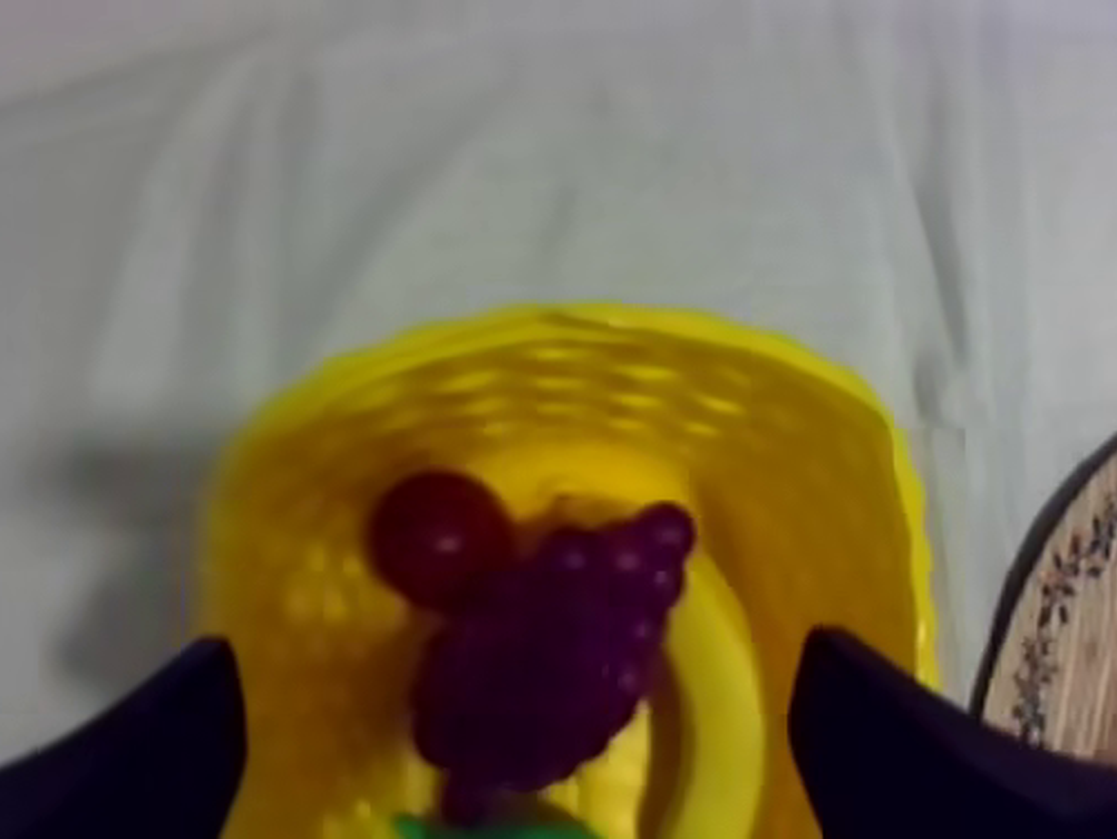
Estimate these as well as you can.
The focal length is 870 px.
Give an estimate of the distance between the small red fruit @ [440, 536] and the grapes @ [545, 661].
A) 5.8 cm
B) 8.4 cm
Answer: A
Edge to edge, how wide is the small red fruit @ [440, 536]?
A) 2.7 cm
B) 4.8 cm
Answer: B
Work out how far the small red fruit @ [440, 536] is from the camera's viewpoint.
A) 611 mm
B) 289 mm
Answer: B
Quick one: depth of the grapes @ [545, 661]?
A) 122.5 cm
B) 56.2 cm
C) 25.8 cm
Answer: C
